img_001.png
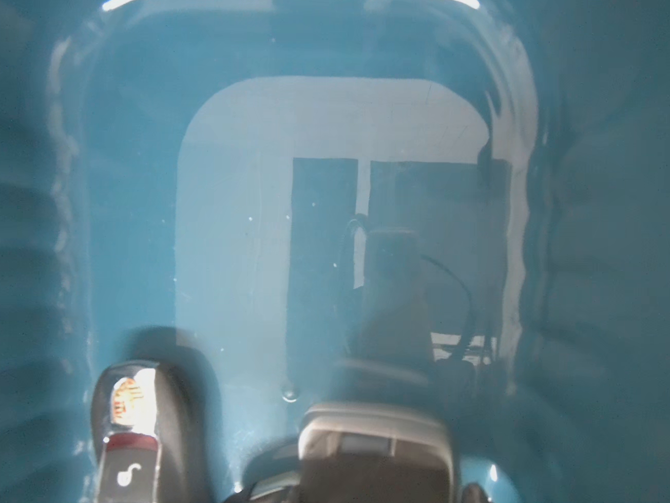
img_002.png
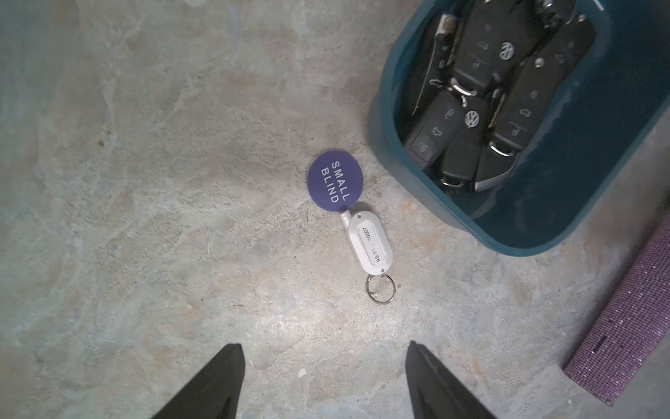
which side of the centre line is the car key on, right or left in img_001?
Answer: Left.
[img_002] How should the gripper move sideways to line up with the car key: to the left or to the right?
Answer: Right.
